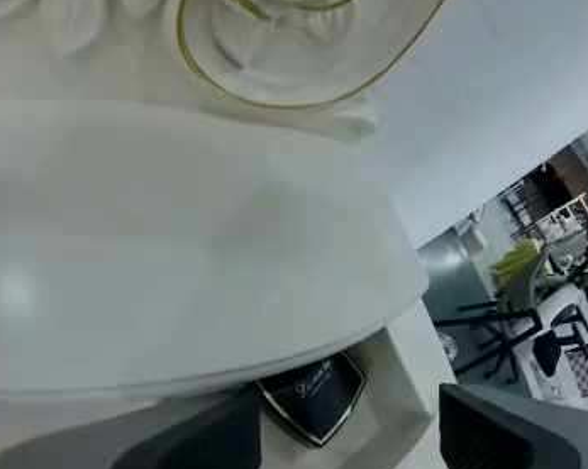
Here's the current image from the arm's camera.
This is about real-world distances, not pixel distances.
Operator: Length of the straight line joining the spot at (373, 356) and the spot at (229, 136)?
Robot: They're about 6.6 in apart.
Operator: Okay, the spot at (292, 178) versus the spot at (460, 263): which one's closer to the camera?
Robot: I'd say the spot at (292, 178).
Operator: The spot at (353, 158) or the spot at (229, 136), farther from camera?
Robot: The spot at (353, 158) is further.
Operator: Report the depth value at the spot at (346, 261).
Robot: Its depth is about 5.3 in.
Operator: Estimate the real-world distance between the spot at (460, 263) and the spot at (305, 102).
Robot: roughly 96.3 in
